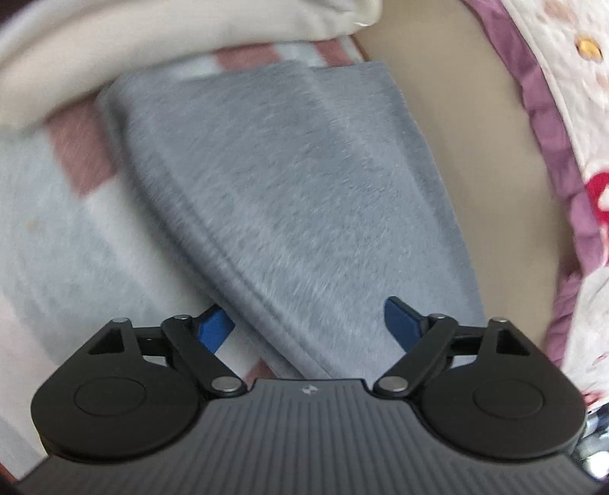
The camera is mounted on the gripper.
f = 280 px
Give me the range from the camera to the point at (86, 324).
107 mm
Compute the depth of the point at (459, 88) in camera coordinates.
287 mm
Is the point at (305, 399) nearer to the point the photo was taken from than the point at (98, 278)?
yes
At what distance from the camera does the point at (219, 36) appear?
147 mm
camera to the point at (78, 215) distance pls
110 mm
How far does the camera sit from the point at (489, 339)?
77 mm
